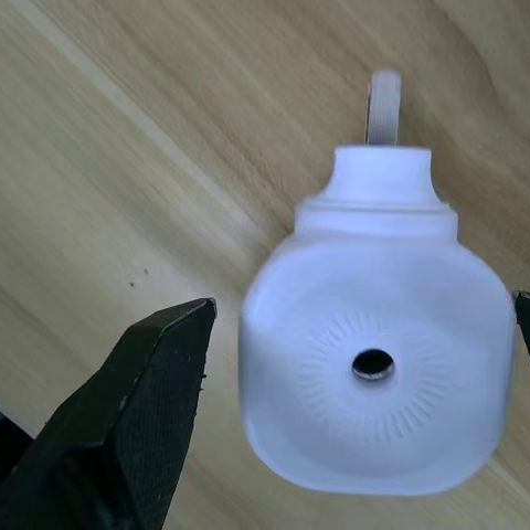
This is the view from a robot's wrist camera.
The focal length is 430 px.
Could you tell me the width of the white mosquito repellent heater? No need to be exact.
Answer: Around 50 millimeters, I'd say.
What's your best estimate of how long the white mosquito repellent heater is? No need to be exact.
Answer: 96 millimeters.
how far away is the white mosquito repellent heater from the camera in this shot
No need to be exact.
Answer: Roughly 88 millimeters from the viewpoint.
